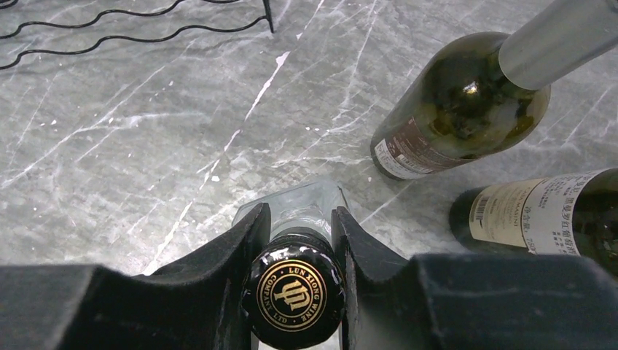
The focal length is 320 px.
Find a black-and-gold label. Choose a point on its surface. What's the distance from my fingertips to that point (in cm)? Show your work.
Where the fingertips would meet: pixel (302, 213), depth ≈ 14.9 cm
Black-and-gold label: pixel (290, 286), depth ≈ 10.6 cm
Forward = object depth − fingertip depth = 10.6 − 14.9 = -4.3 cm
Right of the fingertips ≈ -0.2 cm
Down from the fingertips ≈ 1.9 cm
Distance = √(forward² + right² + down²) = √((-4.3)² + (-0.2)² + 1.9²) = 4.7 cm
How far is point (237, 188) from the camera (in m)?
0.36
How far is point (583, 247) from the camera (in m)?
0.18
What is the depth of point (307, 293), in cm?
10.6
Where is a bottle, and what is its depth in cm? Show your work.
Location: (471, 107)
Opposite edges: (476, 34), (519, 141)
Span in the image = √((519 − 476)² + (141 − 34)²) = 115 px
Actual span ≈ 6.6 cm
Depth = focal length × actual span ÷ span in the image = 320 × 6.6 ÷ 115 = 18.4 cm
